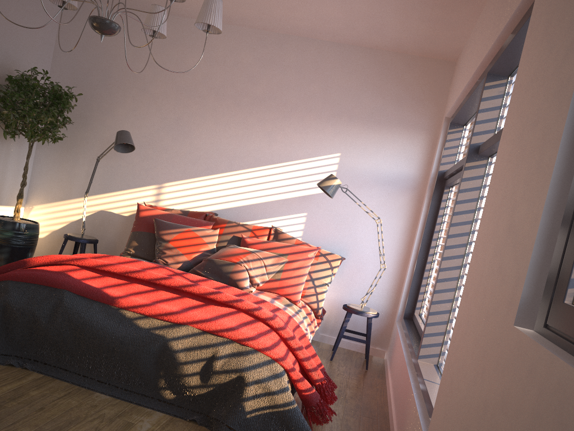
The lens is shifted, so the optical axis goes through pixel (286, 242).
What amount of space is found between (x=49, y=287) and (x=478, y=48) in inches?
124

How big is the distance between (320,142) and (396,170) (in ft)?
2.59

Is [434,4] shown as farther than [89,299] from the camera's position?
Yes

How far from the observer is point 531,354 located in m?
1.12

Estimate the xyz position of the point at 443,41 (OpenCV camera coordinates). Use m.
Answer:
(1.34, -1.73, 4.26)

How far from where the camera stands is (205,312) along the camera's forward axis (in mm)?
2953

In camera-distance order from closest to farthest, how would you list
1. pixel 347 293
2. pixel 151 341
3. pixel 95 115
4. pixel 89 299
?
pixel 151 341 < pixel 89 299 < pixel 347 293 < pixel 95 115

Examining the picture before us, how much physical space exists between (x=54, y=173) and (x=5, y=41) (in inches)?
53.4

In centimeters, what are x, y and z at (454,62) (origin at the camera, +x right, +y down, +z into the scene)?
(158, -170, 467)

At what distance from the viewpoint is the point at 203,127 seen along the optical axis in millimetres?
5111

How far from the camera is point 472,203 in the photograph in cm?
304

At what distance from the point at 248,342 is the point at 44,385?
114 centimetres

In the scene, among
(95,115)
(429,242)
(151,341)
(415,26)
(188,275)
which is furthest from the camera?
(95,115)

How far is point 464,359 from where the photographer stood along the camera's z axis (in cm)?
172

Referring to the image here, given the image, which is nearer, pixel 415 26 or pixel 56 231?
pixel 415 26

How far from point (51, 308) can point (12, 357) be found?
37 centimetres

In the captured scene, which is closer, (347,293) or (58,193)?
(347,293)

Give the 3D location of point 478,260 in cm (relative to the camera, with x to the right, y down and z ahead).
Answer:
(72, 7, 186)

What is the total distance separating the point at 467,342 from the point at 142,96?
4.50 meters

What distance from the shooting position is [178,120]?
5.15 metres

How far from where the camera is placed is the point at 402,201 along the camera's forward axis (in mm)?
4796

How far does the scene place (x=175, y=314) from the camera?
113 inches

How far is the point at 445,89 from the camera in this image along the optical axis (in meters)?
4.69
